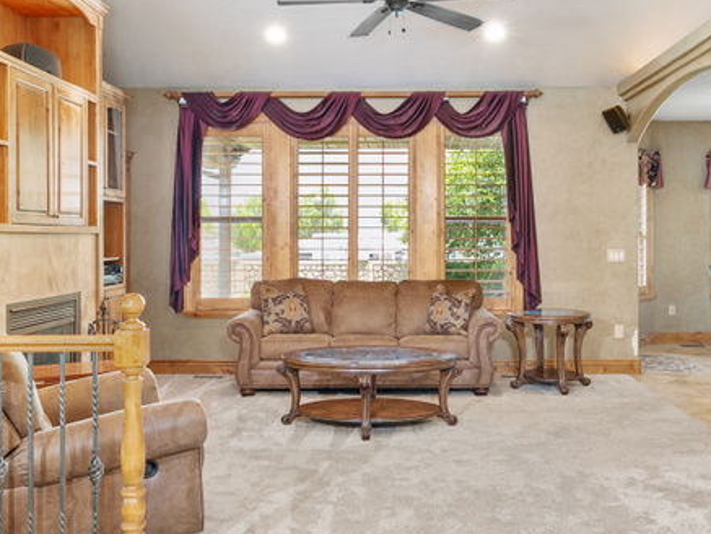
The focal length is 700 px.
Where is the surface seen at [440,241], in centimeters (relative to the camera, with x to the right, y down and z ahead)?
(84, -25, 673)

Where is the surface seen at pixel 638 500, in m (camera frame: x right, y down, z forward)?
(1.36, 1.11, 3.30)

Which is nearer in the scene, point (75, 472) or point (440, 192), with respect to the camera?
point (75, 472)

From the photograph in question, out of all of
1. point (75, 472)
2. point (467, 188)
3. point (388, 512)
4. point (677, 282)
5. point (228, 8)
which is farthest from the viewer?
point (677, 282)

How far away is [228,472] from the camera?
3790 millimetres

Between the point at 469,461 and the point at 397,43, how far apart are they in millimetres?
3695

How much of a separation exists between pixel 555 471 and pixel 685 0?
12.3 feet

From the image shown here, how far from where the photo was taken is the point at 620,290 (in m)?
6.60

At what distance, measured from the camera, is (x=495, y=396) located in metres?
5.62

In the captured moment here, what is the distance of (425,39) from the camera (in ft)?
19.6

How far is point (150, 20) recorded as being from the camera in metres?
5.78

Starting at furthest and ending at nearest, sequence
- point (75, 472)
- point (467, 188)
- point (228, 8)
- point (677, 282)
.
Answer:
point (677, 282) > point (467, 188) > point (228, 8) > point (75, 472)

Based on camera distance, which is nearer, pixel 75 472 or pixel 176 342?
pixel 75 472

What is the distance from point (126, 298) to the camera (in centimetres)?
237

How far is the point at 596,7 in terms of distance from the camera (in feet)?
17.7

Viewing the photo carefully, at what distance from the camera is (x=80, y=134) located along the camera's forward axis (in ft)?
15.8

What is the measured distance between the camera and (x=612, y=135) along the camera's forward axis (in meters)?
6.58

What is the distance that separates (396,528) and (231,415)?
87.3 inches

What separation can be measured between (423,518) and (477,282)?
3.67 metres

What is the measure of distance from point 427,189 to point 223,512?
13.6 ft

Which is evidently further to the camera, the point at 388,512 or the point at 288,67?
the point at 288,67

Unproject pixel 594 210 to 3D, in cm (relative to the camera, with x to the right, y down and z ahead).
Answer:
(232, -55, 663)

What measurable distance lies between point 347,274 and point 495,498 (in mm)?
3646
